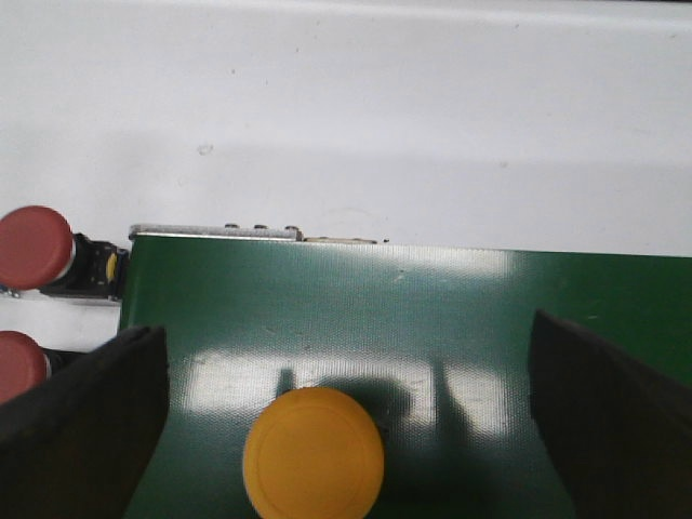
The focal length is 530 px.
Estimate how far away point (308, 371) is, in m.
0.218
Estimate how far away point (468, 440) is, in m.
0.208
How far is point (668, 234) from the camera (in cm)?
29.3
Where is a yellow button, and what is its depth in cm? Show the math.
Location: (314, 458)
Endpoints: (244, 453), (383, 453)
Span in pixels = 383 - 244 = 139 px
Physical span ~ 3.7 cm
Depth = focal length * physical span / span in pixels = 530 * 3.7 / 139 = 14.1 cm
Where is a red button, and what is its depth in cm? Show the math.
Location: (37, 240)
Endpoints: (36, 205), (36, 287)
Span in pixels = 287 - 205 = 82 px
Physical span ~ 3.6 cm
Depth = focal length * physical span / span in pixels = 530 * 3.6 / 82 = 23.3 cm
